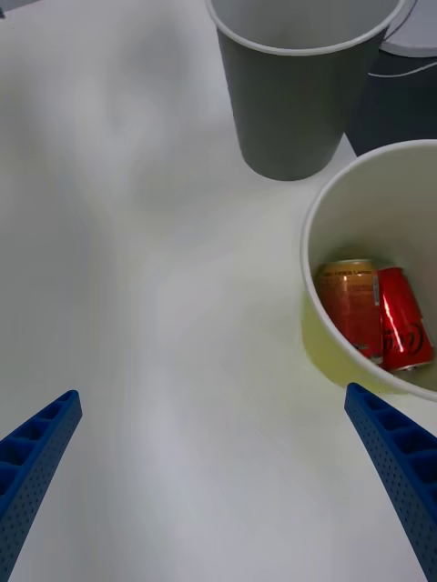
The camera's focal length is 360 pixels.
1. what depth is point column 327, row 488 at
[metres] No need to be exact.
Roughly 0.42 m.
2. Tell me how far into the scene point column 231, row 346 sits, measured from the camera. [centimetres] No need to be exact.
Point column 231, row 346 sits about 49 cm away.
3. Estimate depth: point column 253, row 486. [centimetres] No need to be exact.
The depth is 42 cm.
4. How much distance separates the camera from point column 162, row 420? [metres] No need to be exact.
Roughly 0.46 m.
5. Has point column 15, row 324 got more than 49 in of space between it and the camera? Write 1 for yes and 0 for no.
0
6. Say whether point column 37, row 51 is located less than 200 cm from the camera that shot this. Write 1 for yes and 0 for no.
1
